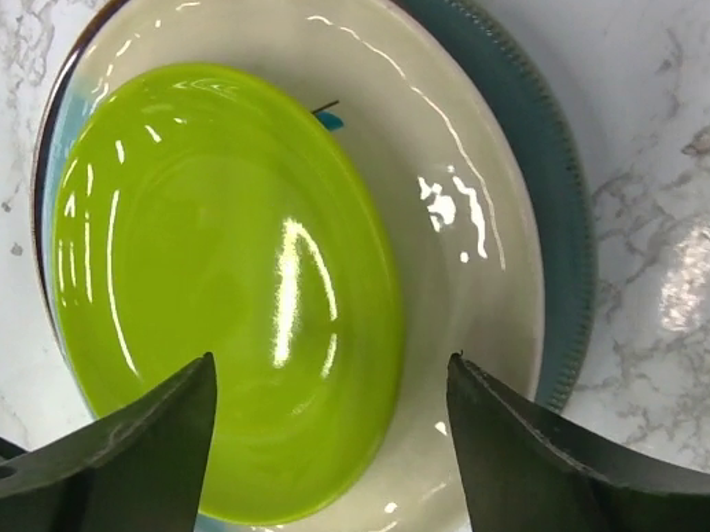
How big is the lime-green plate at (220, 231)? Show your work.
Actual size ≈ 14.7 cm
Opposite edges: (163, 67), (289, 520)
Size in the image = sqrt((289 - 163)^2 + (520 - 67)^2) = 470 px
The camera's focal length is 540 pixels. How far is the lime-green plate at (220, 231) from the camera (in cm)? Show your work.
Distance = focal length * actual size / size in the image = 540 * 14.7 / 470 = 16.9 cm
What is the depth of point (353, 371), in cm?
16.0
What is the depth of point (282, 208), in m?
0.164
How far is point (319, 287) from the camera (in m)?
0.163
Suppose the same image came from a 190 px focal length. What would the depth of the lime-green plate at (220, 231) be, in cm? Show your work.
Distance = focal length * actual size / size in the image = 190 * 14.7 / 470 = 5.9 cm
